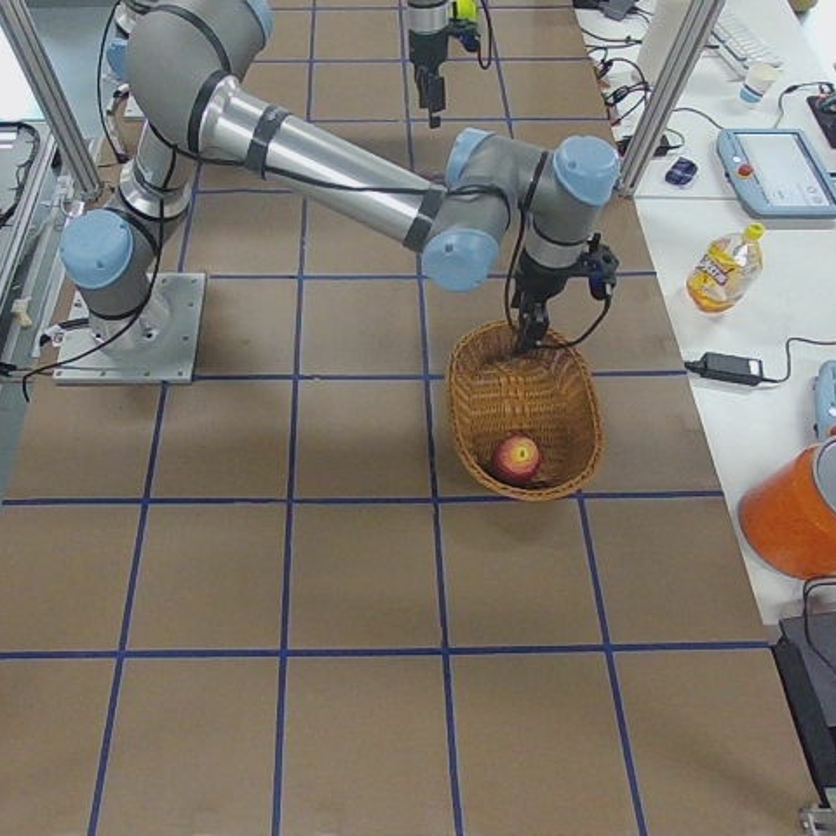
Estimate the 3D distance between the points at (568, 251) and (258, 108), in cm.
41.6
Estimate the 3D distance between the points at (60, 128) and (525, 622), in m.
1.229
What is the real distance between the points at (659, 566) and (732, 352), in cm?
54.2
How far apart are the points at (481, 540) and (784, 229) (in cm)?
107.7
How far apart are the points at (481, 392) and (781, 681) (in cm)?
61.1
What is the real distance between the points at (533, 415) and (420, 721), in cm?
52.7
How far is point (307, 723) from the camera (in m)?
0.898
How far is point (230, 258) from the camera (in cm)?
132.0
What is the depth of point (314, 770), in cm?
87.0
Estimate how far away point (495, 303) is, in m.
1.261
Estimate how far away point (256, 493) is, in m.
1.069
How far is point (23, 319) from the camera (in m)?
2.252
